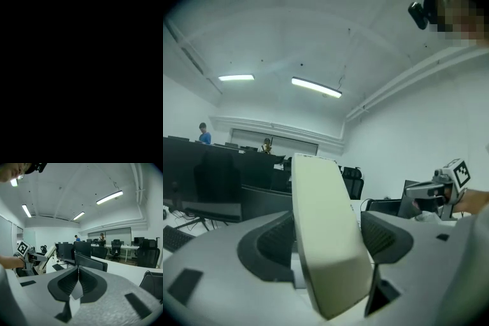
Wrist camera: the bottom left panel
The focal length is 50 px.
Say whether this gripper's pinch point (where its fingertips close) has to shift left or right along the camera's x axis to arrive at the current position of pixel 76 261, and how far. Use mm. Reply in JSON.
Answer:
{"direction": "left", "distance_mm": 86}

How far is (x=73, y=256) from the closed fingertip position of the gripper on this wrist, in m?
0.677

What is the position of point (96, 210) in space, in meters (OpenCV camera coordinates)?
(1.182, -2.554, 3.117)

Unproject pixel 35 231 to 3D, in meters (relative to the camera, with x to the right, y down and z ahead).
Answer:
(-3.574, -1.012, 2.703)

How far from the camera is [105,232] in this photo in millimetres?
3494

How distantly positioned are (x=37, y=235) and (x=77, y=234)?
383.4cm

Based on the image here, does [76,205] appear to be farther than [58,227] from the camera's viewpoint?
No

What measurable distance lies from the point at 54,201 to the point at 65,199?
72.1cm

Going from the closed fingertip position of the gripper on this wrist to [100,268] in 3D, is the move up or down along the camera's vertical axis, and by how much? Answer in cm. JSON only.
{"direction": "down", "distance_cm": 22.2}

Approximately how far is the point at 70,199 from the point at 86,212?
173.1 centimetres

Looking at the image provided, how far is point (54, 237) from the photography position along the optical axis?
3714 millimetres

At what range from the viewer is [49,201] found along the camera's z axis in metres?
1.927

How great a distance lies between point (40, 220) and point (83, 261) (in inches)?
183.20

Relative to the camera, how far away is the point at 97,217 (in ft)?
11.489

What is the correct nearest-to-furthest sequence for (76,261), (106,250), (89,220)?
(76,261) → (106,250) → (89,220)

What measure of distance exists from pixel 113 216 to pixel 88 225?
2.398m

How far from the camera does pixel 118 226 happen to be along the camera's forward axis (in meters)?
2.556

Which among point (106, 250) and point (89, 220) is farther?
point (89, 220)

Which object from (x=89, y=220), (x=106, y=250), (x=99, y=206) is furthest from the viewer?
(x=89, y=220)

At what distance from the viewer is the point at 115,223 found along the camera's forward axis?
2.329m

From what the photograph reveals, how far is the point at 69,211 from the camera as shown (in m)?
3.276

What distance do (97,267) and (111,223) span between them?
2.901 m

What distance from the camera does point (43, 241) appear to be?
315.1 cm

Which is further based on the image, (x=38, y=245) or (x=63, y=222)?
(x=63, y=222)

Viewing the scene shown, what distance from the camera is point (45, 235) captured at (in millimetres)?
3216

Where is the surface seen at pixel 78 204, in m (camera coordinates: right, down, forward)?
(-0.178, -2.567, 2.533)

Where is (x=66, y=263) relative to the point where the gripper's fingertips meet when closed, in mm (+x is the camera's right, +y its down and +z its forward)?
(-324, 390, 909)
